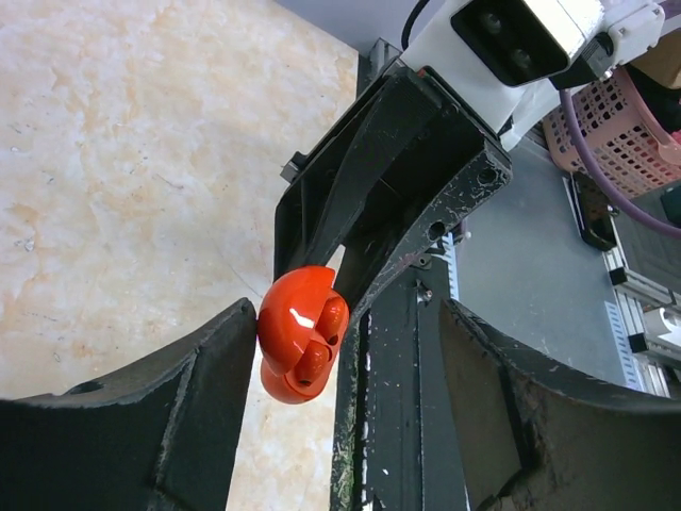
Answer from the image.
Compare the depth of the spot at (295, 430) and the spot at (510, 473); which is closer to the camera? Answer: Looks like the spot at (510, 473).
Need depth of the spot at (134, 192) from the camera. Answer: That's 35.8 centimetres.
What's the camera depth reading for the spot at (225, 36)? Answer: 49.8 centimetres from the camera.
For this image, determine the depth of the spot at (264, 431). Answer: Close to 33.1 centimetres.
